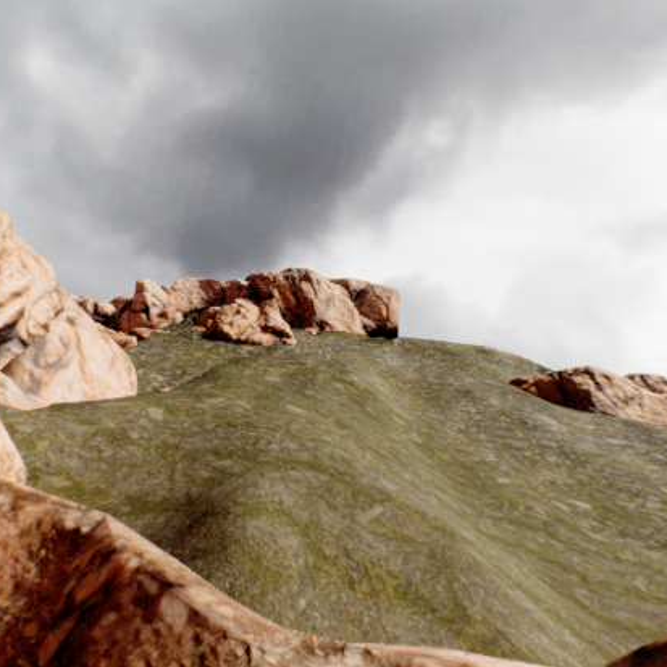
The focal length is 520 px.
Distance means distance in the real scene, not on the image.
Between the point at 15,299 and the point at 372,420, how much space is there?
1941 cm

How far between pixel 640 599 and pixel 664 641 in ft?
23.1

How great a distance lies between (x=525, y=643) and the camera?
10.7 metres

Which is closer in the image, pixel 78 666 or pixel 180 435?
pixel 78 666

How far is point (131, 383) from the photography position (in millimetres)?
29026

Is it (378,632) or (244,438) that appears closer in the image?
(378,632)

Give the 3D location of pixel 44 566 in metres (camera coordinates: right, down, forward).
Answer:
(-5.25, 4.19, 8.94)

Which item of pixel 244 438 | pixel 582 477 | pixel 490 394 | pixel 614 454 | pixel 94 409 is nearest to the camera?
pixel 244 438

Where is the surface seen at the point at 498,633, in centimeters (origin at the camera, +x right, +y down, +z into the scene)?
(297, 558, 1048)

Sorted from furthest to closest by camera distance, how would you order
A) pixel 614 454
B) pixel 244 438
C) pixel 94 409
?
pixel 614 454 → pixel 94 409 → pixel 244 438

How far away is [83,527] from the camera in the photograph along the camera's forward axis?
990 cm

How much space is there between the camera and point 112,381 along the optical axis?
26282 millimetres

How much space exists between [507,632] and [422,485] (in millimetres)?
10410

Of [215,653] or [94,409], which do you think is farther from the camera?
[94,409]

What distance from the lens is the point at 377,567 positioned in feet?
37.9

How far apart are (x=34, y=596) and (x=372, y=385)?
3156 cm

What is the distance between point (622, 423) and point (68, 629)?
5194 centimetres

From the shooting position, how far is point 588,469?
33175mm

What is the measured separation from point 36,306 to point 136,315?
5654cm

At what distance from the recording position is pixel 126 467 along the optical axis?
1519cm

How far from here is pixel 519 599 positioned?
40.6 feet

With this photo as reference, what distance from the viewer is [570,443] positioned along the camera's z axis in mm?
38351

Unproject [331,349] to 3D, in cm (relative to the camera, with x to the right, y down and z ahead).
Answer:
(-66, 187, 6596)
